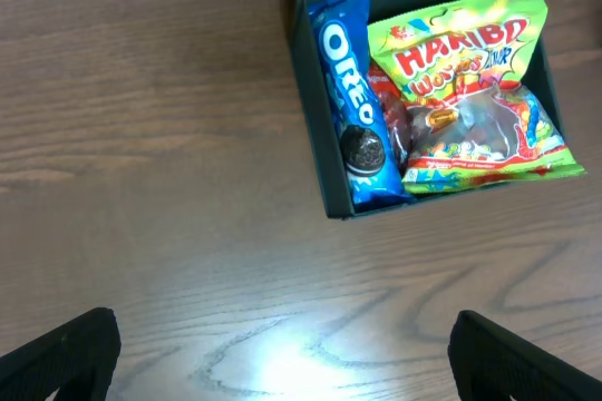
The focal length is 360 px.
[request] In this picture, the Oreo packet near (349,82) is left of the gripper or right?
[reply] right
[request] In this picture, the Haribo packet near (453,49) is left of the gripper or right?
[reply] right
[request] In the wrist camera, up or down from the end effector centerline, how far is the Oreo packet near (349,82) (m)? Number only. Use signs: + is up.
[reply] +0.031
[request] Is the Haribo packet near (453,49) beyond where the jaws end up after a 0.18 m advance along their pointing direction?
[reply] Yes.
